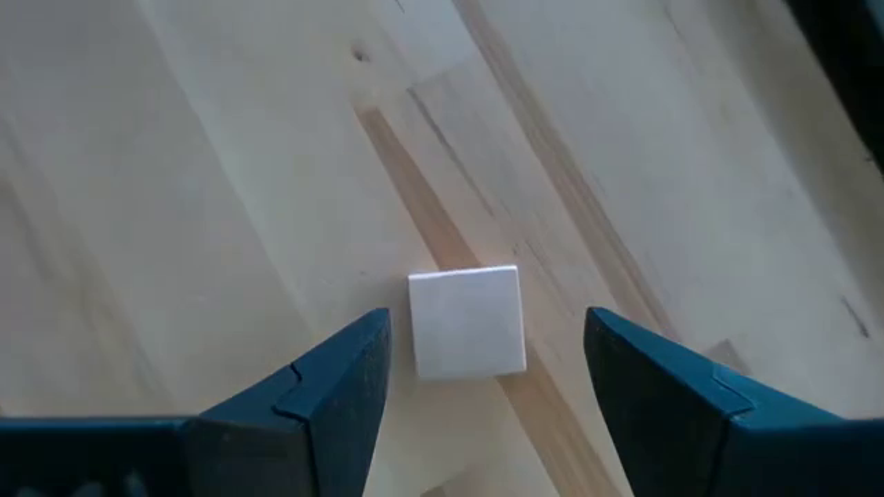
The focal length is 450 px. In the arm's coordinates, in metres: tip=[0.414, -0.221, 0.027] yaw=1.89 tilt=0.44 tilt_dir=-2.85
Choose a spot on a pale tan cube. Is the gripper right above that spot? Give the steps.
Pale tan cube: pixel (467, 322)
Going straight down, the gripper lands at: (485, 318)
Error right in the image ≈ -0.005 m
Error up in the image ≈ -0.002 m
Image right, in the arm's axes = (cos(yaw), sin(yaw)) = (cos(1.89), sin(1.89)) = (-0.314, 0.949)
Image up, in the arm's axes = (-sin(yaw), cos(yaw)) = (-0.949, -0.314)
Move = error right * image right + error up * image up = -0.005 * (-0.314, 0.949) + (-0.002) * (-0.949, -0.314) = (0.003, -0.004) m
Goal = tip + move = (0.414, -0.221) + (0.003, -0.004) = (0.417, -0.225) m
Distance to move = sqrt(0.003^2 + (-0.004)^2) = 0.005 m
Lined up (within 0.02 m)? 0.005 < 0.02, so yes
